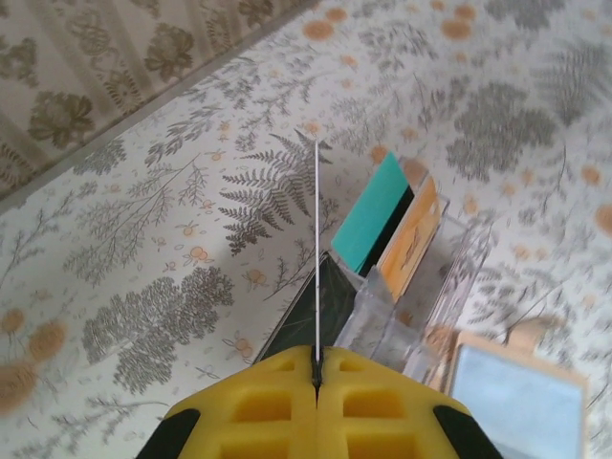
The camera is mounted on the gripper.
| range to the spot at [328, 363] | 80 mm |
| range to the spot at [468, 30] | 487 mm |
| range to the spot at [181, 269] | 340 mm |
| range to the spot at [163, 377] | 299 mm |
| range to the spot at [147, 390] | 294 mm |
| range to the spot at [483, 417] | 279 mm |
